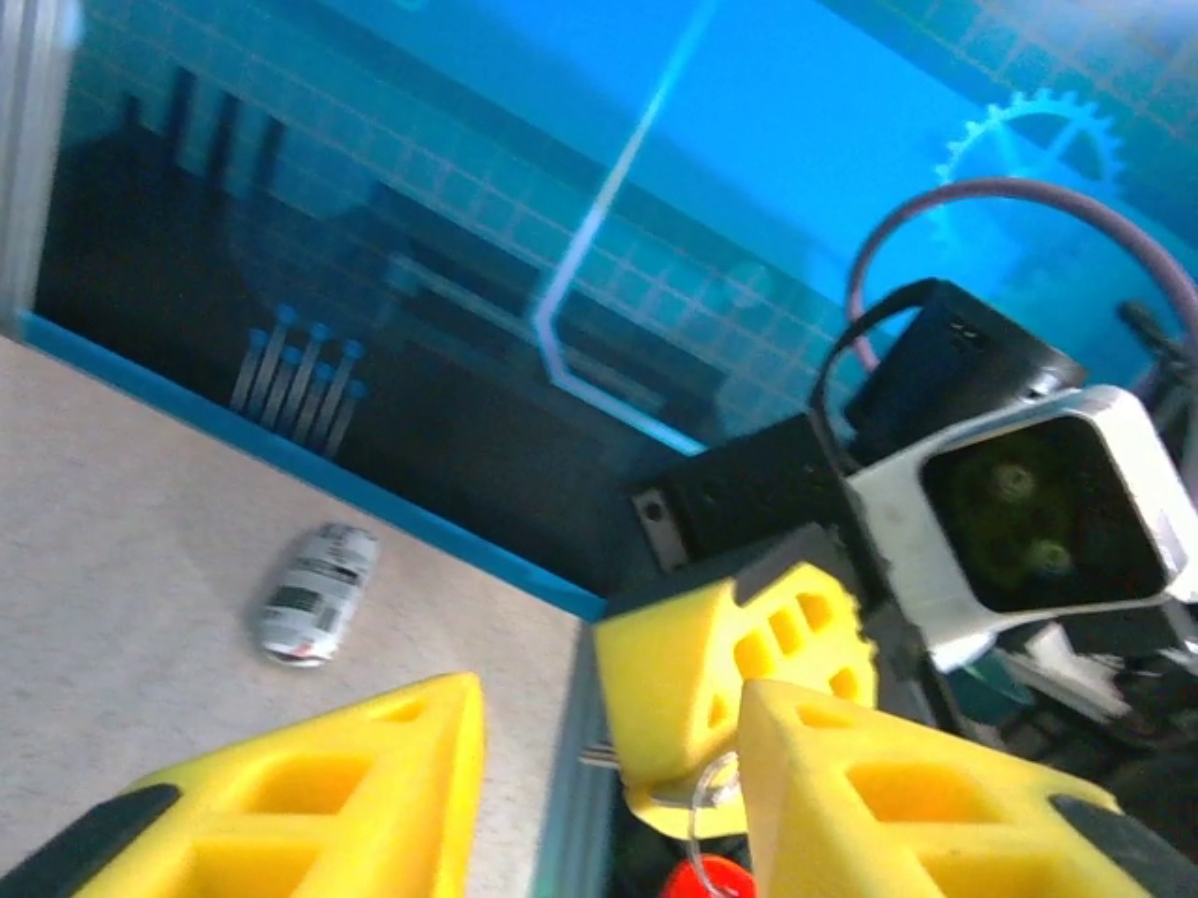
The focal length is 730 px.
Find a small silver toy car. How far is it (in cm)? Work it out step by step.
Pixel: (321, 595)
Edge pixels: (283, 576), (353, 612)
Size in the image = √((353 − 283)² + (612 − 576)²) = 79 px
Physical size ≈ 6.3 cm
Distance from the camera = focal length × physical size / size in the image = 730 × 6.3 / 79 = 58.2 cm
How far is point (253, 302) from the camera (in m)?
0.727
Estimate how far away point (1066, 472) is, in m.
0.147
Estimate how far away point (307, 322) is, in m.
0.730
